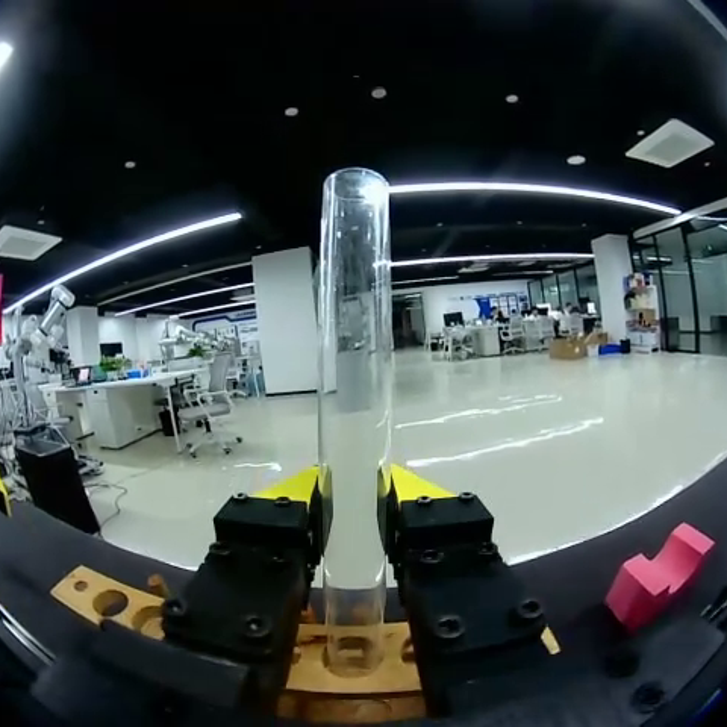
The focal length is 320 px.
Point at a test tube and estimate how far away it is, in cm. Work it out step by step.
Position in the image: (355, 249)
Opposite edges: (318, 421), (390, 421)
Apparent size = 390 - 318 = 72 px
True size ≈ 2.1 cm
Depth = focal length · true size / apparent size = 320 · 2.1 / 72 = 9.3 cm
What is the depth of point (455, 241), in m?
5.04
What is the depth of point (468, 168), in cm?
307.8
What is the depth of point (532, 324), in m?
5.36
